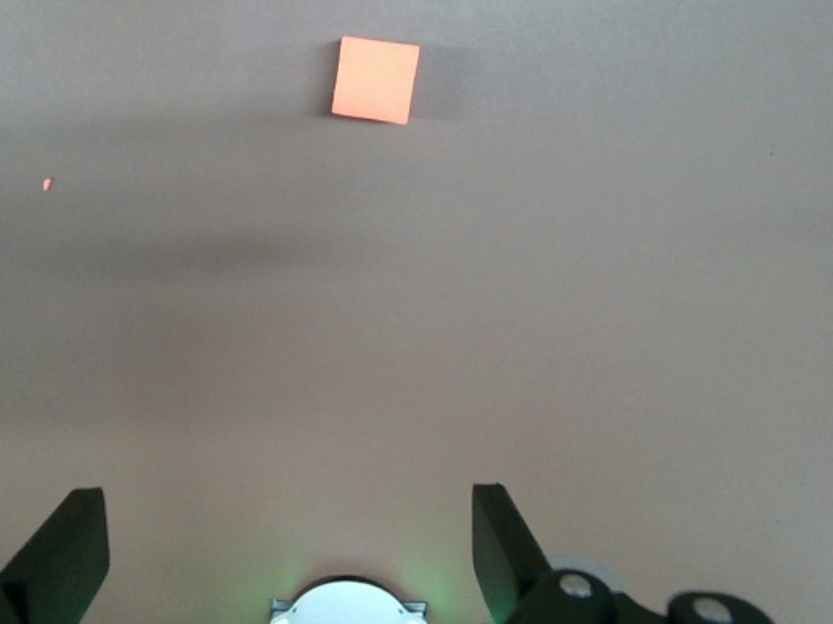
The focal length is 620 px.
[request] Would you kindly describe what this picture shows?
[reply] The picture shows a plain greyish surface with an orange-pink block and a tiny similarly coloured fragment on it, with dark gripper fingers and a pale rounded part at the bottom edge.
[request] Sideways distance, fingertips to the orange block seen at x=376, y=81, in cm? Roughly is fine. Tell me briefly.
[reply] Estimate: 5 cm right.
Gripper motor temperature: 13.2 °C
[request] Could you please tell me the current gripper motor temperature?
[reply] The gripper motor temperature is 13.2 °C.
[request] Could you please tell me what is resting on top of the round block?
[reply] The block is actually square rather than round, and nothing is resting on it.
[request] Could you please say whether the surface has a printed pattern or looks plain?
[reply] The surface looks plain, with no printed pattern, though some soft shadows fall across it.
[request] Would a 60 cm advance of the TCP along its approach vector fall short of the orange block seen at x=376, y=81? (yes/no)
[reply] no
